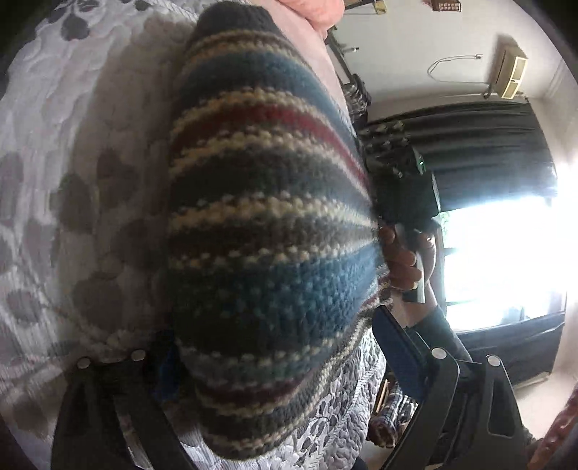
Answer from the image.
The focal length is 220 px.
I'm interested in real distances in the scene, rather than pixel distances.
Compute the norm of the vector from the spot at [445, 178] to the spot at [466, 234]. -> 0.68 metres
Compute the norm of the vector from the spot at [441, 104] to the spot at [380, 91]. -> 0.73 metres
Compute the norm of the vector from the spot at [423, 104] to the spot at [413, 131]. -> 0.40 metres
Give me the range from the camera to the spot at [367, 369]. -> 0.34 metres
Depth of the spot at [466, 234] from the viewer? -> 1.84 metres
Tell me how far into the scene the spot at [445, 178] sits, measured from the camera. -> 1.74 metres
